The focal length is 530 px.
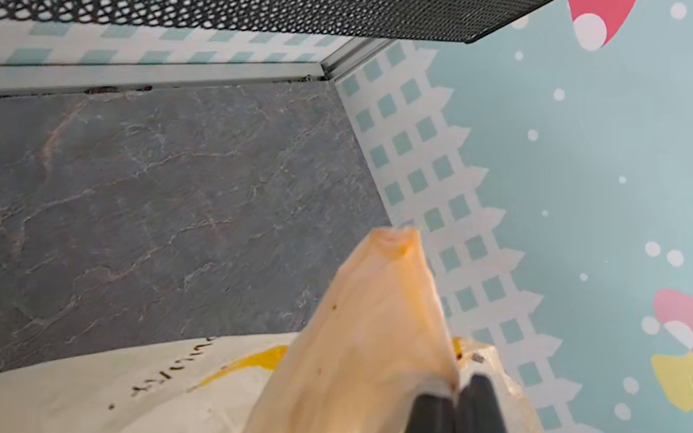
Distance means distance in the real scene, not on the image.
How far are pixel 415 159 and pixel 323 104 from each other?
0.16 m

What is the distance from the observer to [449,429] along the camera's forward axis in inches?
3.31

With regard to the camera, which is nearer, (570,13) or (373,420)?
(373,420)

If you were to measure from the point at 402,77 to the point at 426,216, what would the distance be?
20.2 cm

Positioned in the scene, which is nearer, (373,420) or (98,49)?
(373,420)

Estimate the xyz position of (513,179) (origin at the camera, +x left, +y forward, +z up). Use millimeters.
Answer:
(-235, 719, 48)

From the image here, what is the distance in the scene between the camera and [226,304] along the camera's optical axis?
58.0cm

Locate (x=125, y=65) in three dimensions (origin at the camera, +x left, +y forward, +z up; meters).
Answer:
(0.226, 0.593, 0.153)

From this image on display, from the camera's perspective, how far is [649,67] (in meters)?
0.57

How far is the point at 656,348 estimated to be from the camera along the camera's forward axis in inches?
25.77

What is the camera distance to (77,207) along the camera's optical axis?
0.51 metres

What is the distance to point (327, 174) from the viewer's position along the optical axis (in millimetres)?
740

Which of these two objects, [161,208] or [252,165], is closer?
[161,208]

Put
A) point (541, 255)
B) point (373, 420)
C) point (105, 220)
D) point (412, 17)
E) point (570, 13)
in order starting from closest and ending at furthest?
point (373, 420) → point (412, 17) → point (105, 220) → point (570, 13) → point (541, 255)

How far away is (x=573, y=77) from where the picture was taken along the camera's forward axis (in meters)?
0.63

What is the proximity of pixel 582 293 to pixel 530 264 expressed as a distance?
7.7 cm

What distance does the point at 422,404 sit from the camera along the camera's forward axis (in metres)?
0.09

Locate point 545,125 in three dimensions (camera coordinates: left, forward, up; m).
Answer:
(-0.268, 0.672, 0.112)

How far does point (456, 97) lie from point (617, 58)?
23.1 centimetres

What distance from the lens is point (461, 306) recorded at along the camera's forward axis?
818mm

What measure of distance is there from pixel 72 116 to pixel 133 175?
0.07 metres

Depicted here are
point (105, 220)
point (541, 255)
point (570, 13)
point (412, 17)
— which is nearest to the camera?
point (412, 17)

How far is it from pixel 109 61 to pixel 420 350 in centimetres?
57.5
